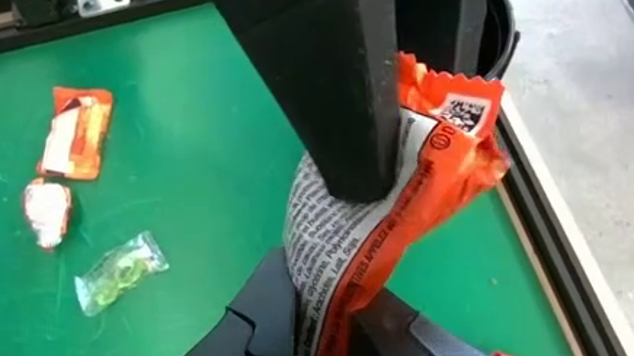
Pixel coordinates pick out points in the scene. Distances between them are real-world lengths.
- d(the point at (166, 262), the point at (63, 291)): 0.087 m
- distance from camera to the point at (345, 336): 0.079 m
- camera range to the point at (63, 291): 0.362 m
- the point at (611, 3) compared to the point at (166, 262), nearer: The point at (166, 262)
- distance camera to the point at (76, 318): 0.354 m
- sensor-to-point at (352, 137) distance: 0.078 m
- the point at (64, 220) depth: 0.369 m
